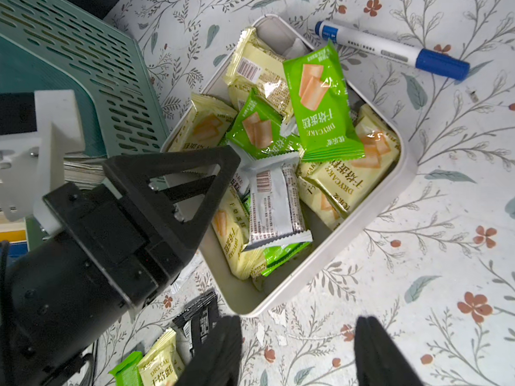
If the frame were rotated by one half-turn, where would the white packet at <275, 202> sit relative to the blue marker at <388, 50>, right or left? Right.
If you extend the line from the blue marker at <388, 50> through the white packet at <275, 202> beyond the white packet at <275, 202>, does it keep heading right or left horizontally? Left.
